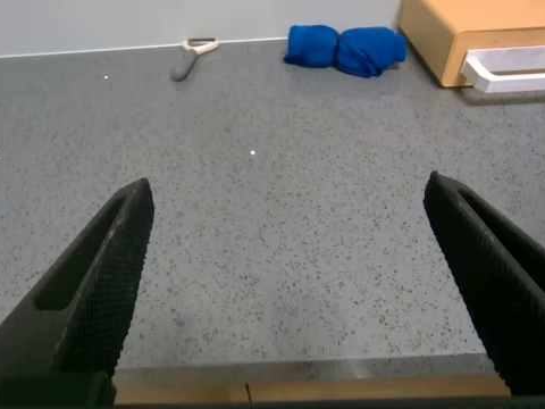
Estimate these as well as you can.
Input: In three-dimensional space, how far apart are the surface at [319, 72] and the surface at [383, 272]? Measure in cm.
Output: ~35.2 centimetres
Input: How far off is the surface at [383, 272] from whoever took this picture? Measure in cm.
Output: ~30.4 centimetres
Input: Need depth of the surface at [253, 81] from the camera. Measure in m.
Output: ~0.535 metres
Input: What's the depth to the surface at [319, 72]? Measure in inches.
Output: ~21.6 inches
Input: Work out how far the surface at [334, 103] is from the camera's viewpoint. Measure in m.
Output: ~0.485 metres
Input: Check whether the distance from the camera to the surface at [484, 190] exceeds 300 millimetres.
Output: Yep
